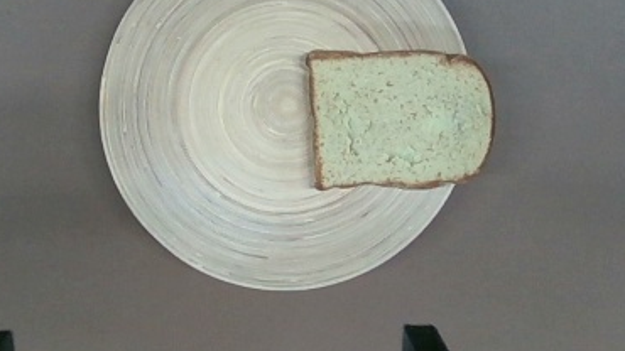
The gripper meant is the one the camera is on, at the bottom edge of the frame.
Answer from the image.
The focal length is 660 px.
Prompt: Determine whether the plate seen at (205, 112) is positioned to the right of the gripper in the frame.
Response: No

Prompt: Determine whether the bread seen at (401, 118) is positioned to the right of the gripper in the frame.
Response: Yes

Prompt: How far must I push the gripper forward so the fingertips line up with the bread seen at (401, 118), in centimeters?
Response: 36

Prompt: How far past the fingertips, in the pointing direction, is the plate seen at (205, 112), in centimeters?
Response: 39

